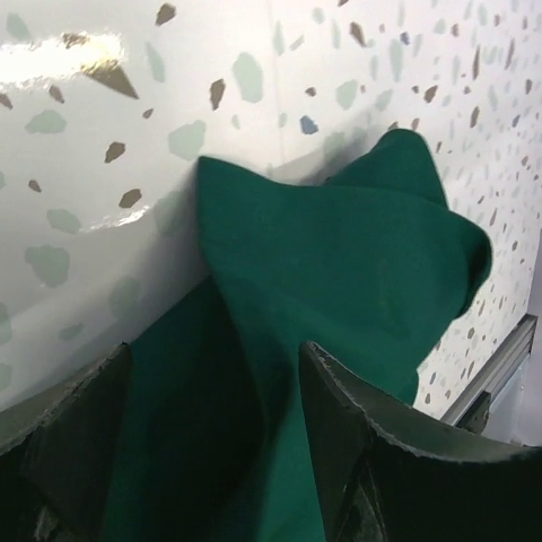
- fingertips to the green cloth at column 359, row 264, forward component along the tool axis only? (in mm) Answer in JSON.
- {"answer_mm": 68}
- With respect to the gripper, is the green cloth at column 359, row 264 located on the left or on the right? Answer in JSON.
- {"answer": "right"}
